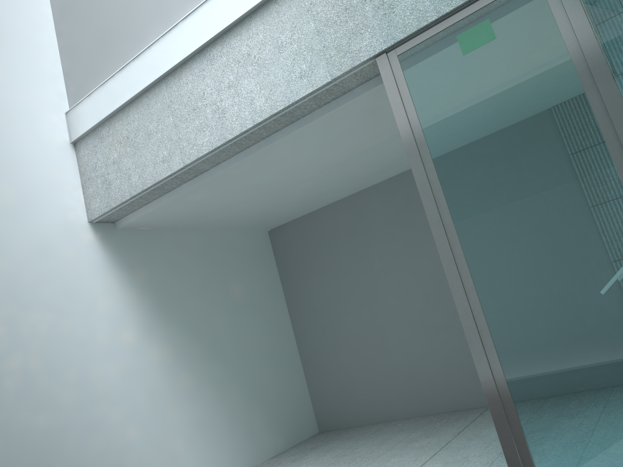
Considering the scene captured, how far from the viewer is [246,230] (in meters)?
5.21

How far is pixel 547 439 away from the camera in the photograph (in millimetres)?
2118

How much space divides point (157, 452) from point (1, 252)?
1676 millimetres

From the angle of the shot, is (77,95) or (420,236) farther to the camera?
(420,236)

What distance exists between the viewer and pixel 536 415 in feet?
7.03

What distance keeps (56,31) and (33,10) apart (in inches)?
8.2

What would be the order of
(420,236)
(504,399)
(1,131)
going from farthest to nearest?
(420,236), (1,131), (504,399)

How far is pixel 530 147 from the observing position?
219 centimetres

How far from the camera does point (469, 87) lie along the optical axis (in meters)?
2.34

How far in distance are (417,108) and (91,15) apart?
274 cm

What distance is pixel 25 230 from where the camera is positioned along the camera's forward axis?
3.48 metres

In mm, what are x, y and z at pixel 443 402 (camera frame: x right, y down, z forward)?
(1075, 1535, 4399)

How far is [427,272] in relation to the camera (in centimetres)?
451

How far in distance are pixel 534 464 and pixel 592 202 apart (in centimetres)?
106

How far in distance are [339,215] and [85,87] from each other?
2.39 metres

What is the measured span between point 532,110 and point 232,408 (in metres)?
3.30

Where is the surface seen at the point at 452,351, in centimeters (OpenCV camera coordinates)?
(115, 110, 437)

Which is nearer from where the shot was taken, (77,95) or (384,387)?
(77,95)

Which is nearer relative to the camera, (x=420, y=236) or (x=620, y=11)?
(x=620, y=11)

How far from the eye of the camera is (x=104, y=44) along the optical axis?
385cm

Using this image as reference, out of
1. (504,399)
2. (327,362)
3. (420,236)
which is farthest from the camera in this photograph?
(327,362)

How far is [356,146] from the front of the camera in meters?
3.67

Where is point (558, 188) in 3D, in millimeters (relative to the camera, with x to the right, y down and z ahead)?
(974, -102, 2123)
